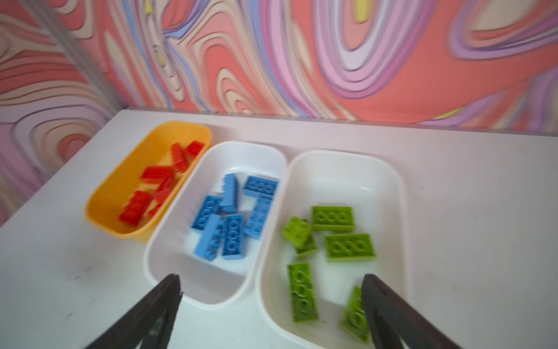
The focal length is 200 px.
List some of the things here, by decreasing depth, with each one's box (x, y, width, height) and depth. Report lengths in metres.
1. red toy brick: [141, 166, 33, 18]; 0.423 m
2. red toy brick: [171, 143, 18, 30]; 0.419 m
3. red toy brick: [118, 191, 34, 36]; 0.377 m
4. red toy brick: [153, 174, 24, 30]; 0.369 m
5. yellow plastic bin: [85, 121, 127, 122]; 0.369 m
6. blue toy brick: [243, 176, 35, 23]; 0.358 m
7. blue toy brick: [192, 195, 29, 37]; 0.356 m
8. blue toy brick: [220, 174, 18, 39]; 0.338 m
9. white plastic bin: [256, 151, 154, 198]; 0.329 m
10. blue toy brick: [245, 197, 27, 43]; 0.317 m
11. blue toy brick: [222, 214, 23, 46]; 0.309 m
12. green toy brick: [312, 206, 43, 27]; 0.301 m
13. blue toy brick: [194, 214, 29, 47]; 0.299 m
14. white plastic bin: [143, 141, 144, 168]; 0.295 m
15. green toy brick: [295, 233, 23, 26]; 0.284 m
16. green toy brick: [283, 216, 28, 32]; 0.278 m
17. green toy brick: [325, 234, 50, 28]; 0.277 m
18. green toy brick: [288, 263, 31, 60]; 0.246 m
19. green toy brick: [340, 286, 29, 58]; 0.231 m

